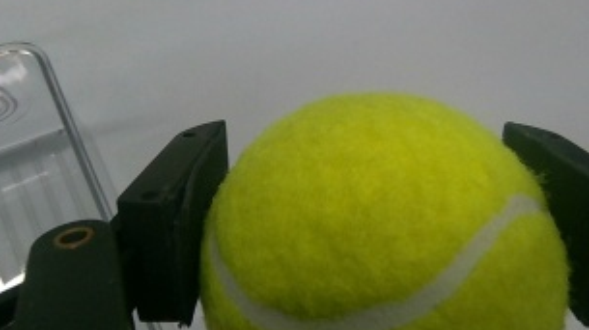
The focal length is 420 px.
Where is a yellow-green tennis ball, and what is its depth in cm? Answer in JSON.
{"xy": [385, 267], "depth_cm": 6.0}
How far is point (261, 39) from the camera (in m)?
0.265
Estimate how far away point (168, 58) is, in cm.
24.6
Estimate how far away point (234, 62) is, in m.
0.256
